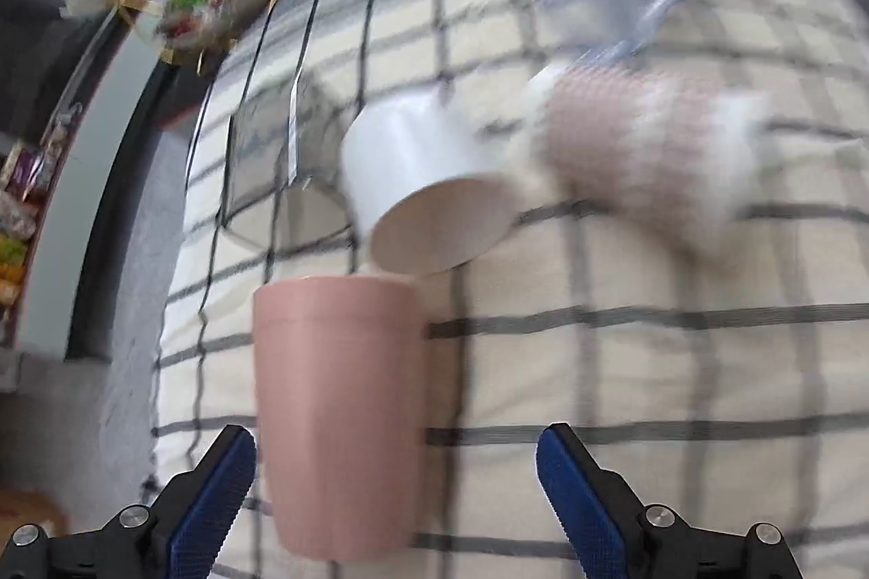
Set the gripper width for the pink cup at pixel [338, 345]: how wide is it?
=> 6.2 cm
